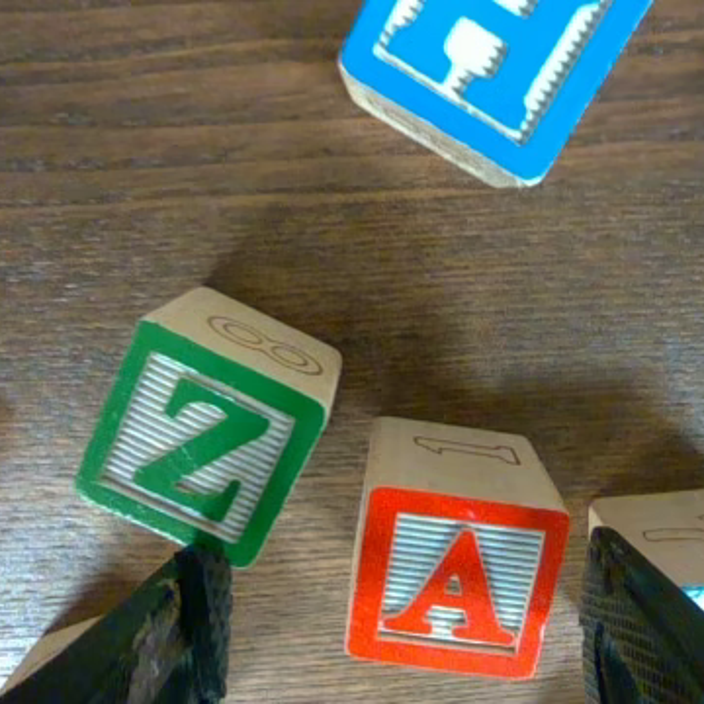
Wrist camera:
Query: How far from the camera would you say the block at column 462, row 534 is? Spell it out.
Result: ninety-five millimetres
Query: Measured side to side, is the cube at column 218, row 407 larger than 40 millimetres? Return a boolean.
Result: false
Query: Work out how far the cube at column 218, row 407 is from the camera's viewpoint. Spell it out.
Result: ninety-one millimetres
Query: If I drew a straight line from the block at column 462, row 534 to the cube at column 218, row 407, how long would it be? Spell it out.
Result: forty-one millimetres
